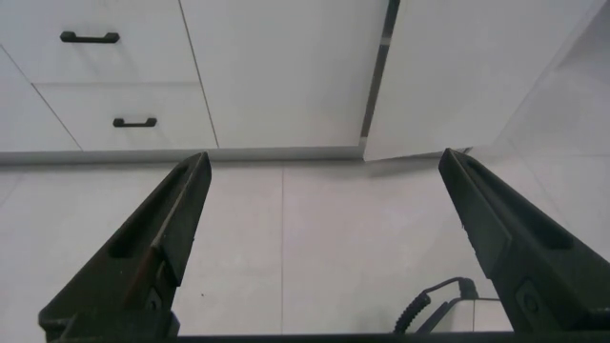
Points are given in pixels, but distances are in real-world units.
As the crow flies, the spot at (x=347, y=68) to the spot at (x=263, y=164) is 0.389m.
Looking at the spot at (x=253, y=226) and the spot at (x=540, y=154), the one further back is the spot at (x=540, y=154).
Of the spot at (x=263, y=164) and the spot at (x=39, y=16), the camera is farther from the spot at (x=263, y=164).
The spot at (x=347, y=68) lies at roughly 0.671m from the camera.
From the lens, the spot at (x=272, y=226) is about 0.803m away.
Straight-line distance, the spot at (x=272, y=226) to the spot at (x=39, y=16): 0.632m.
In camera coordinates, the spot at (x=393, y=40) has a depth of 0.631m.
